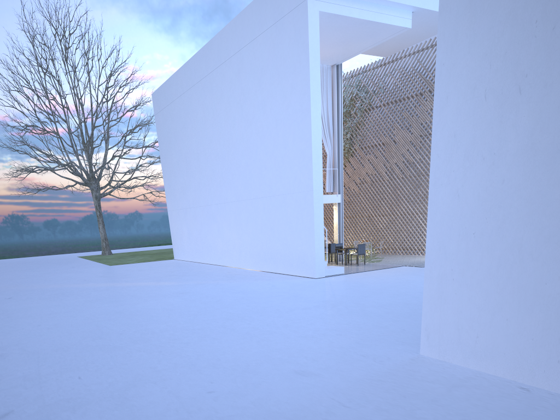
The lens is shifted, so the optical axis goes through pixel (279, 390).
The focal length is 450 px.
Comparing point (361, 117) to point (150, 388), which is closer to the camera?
point (150, 388)

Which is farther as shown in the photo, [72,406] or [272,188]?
[272,188]

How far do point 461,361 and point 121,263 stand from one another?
12774mm

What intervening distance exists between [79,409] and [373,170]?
10366 millimetres

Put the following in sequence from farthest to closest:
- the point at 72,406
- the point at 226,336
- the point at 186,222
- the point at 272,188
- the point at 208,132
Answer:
the point at 186,222
the point at 208,132
the point at 272,188
the point at 226,336
the point at 72,406

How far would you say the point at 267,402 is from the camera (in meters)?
2.66

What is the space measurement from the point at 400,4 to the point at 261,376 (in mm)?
7250

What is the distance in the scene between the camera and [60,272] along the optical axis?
1208 cm

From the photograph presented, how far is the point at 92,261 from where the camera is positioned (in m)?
15.5

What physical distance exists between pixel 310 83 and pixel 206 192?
4565 mm

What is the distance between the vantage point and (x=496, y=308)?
8.99 ft

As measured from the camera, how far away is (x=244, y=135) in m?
8.63

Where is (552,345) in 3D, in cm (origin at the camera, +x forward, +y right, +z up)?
(250, 152, 25)

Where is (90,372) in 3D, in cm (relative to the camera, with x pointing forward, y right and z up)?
(344, -145, 14)

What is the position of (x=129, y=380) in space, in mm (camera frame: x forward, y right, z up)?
(3203, -1068, 75)

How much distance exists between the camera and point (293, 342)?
390 centimetres

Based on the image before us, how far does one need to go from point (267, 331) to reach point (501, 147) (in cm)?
242

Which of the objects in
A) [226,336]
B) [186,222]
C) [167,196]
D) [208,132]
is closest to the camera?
[226,336]

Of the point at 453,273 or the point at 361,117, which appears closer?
the point at 453,273

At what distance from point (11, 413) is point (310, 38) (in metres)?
6.75

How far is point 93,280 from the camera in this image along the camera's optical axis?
31.6ft

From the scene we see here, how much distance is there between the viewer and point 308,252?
7.71 meters

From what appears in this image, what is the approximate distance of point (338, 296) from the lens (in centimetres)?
592
